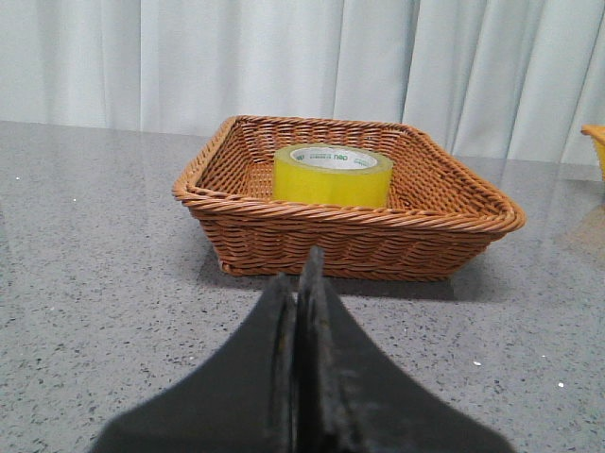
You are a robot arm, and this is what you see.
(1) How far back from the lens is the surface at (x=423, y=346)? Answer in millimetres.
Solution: 277 millimetres
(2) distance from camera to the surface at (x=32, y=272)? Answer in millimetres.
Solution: 324 millimetres
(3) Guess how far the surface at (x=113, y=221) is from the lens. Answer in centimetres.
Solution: 41.8 centimetres
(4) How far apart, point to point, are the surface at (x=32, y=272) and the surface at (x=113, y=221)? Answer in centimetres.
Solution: 10.1 centimetres
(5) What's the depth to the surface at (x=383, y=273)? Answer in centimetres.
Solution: 34.3 centimetres
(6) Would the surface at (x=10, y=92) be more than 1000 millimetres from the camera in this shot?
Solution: No
